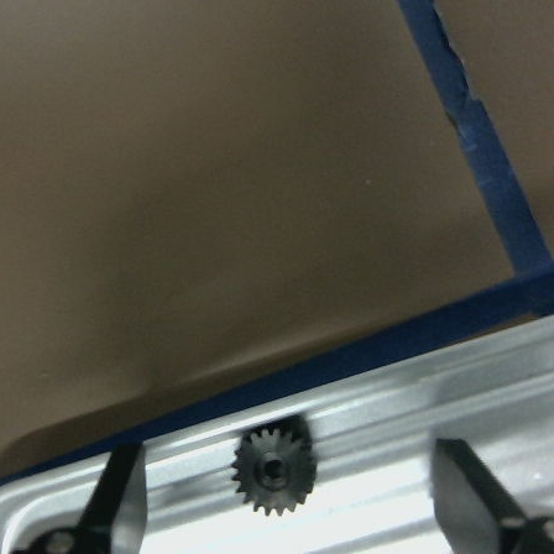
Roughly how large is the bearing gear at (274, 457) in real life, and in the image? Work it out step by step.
Real size: about 2.0 cm
Endpoints: (274, 428), (274, 510)
Apparent size = 510 - 428 = 82 px
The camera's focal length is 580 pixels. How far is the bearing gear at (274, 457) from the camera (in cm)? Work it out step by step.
Distance from the camera = focal length * real size / apparent size = 580 * 2.0 / 82 = 14.1 cm
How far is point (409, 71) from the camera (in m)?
0.16
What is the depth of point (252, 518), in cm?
15.8
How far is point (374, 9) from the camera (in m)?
0.16
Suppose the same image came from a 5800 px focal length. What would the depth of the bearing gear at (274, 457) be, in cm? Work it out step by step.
Distance from the camera = focal length * real size / apparent size = 5800 * 2.0 / 82 = 141.5 cm
